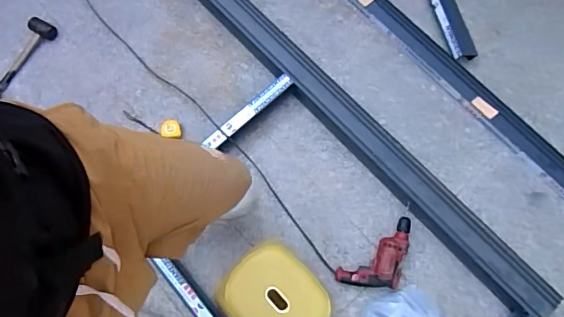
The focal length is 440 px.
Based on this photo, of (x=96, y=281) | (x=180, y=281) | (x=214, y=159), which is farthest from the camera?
(x=180, y=281)

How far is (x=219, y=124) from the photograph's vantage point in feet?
4.928

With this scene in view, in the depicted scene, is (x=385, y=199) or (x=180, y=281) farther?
(x=385, y=199)

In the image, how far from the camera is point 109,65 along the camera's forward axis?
1596 millimetres

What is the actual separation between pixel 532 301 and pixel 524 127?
583 mm

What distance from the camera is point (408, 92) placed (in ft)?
5.343

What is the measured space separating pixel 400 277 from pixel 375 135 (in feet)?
1.541

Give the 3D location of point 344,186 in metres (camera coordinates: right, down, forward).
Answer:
(0.207, 0.094, 1.521)

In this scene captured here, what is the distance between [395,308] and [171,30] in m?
1.245

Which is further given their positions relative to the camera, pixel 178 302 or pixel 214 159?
pixel 178 302

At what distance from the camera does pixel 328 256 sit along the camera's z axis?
1.465m

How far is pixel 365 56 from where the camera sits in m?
1.665

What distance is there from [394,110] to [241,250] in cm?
73.5

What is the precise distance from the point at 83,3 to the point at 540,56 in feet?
5.832

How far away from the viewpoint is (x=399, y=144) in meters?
1.531

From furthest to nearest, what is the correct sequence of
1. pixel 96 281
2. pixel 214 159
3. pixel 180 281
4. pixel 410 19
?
pixel 410 19
pixel 180 281
pixel 214 159
pixel 96 281

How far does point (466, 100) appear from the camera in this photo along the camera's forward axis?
5.292 ft

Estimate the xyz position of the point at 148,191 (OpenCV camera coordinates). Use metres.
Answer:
(-0.206, 0.050, 0.669)

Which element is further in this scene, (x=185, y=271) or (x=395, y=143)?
(x=395, y=143)

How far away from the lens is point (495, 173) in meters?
1.567

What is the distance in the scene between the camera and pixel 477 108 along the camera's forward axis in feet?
5.272

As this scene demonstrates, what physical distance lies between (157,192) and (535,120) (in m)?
1.438

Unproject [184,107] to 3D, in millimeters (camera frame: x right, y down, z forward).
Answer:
(-353, -182, 1553)
